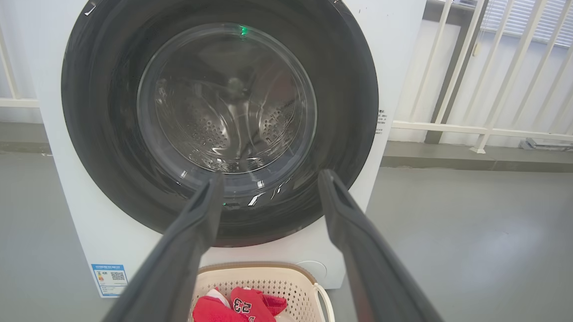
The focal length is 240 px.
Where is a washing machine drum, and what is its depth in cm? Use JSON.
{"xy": [219, 81], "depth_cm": 42.7}
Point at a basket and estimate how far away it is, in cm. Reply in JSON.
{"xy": [283, 280], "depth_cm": 56.6}
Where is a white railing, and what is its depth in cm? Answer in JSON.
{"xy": [14, 101], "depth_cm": 111.7}
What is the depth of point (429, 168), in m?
1.51
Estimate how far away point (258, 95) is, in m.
0.44
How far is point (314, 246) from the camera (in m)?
0.56
